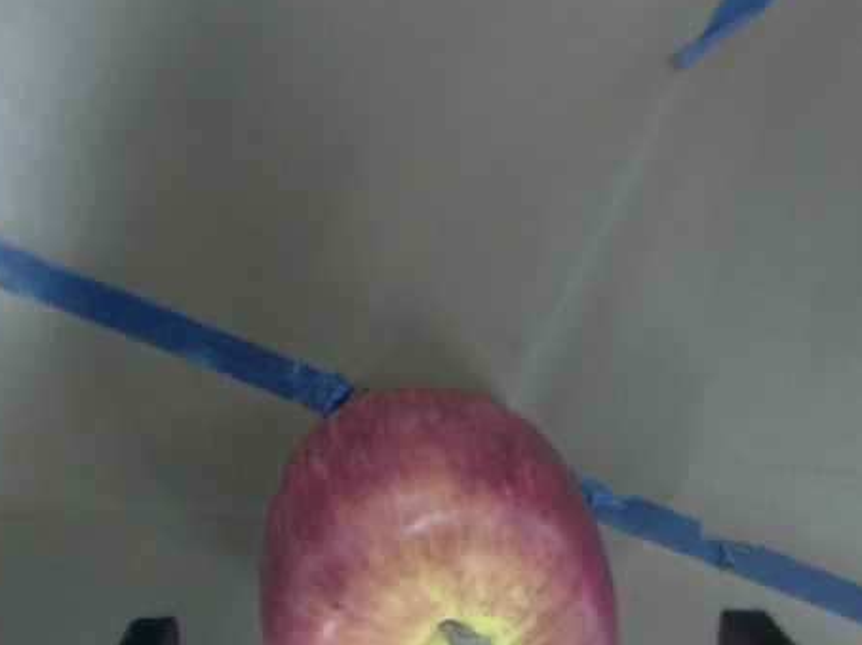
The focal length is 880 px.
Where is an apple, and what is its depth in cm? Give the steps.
Location: (438, 592)
Edge pixels: (261, 578), (609, 578)
Size in the image = 609 − 261 = 348 px
Real size ≈ 6.4 cm
Depth = focal length × real size / size in the image = 880 × 6.4 / 348 = 16.2 cm
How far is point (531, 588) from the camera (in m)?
0.151
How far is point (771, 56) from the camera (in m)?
0.190
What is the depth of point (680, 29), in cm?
18.9
